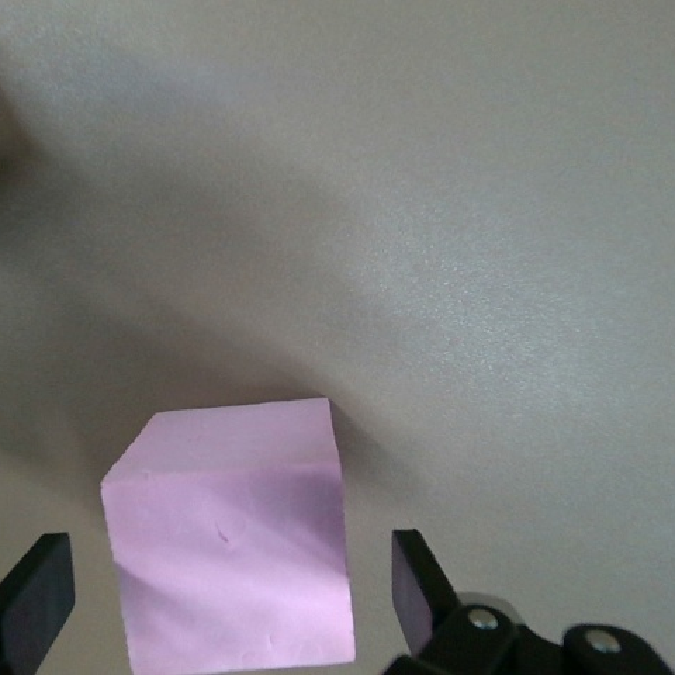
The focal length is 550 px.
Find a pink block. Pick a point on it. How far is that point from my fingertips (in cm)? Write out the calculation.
Where the fingertips would meet: at (233, 537), depth ≈ 16.4 cm
Pink block: at (231, 542), depth ≈ 14.3 cm
Ahead = object depth − fingertip depth = 14.3 − 16.4 = -2.1 cm
Right of the fingertips ≈ 0.1 cm
Down from the fingertips ≈ -0.7 cm
Distance = √(ahead² + right² + down²) = √((-2.1)² + 0.1² + (-0.7)²) = 2.2 cm
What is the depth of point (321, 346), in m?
0.19
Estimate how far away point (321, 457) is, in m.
0.14
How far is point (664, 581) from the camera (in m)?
0.20
